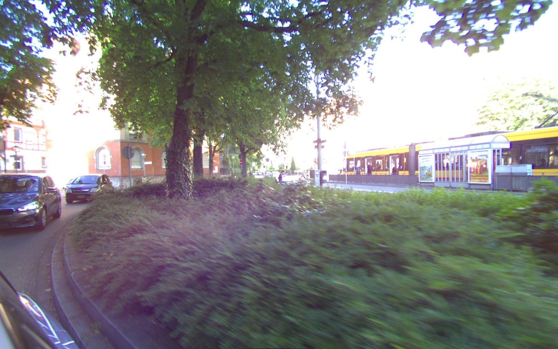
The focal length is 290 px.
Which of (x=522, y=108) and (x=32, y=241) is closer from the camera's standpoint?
(x=32, y=241)

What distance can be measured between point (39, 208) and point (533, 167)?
20034 mm

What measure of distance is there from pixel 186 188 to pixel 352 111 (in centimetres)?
633

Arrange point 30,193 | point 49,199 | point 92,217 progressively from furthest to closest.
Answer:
point 49,199, point 30,193, point 92,217

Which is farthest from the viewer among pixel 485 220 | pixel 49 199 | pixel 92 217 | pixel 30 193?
pixel 49 199

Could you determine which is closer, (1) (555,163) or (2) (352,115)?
(2) (352,115)

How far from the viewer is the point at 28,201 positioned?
8.02 m

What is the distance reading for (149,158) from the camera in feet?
119

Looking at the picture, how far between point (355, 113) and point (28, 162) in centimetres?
4931

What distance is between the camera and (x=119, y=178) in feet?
107

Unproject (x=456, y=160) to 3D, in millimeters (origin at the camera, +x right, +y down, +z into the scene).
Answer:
(11177, -789, 17802)

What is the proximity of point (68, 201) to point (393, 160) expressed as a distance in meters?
25.4

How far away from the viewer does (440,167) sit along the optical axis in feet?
62.6

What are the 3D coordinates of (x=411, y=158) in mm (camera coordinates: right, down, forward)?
(11585, -1254, 24490)

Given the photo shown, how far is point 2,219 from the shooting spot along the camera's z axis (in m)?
7.47

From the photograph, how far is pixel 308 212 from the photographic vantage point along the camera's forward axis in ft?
17.1

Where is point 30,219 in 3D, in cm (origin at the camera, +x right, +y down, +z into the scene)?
(-657, 119, 782)

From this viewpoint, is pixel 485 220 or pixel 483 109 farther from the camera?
pixel 483 109

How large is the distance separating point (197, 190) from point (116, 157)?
85.6ft

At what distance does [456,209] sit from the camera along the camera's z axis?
492cm

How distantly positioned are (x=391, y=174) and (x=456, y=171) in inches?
370

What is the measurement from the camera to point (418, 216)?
12.9 feet

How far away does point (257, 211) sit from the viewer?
21.2 ft
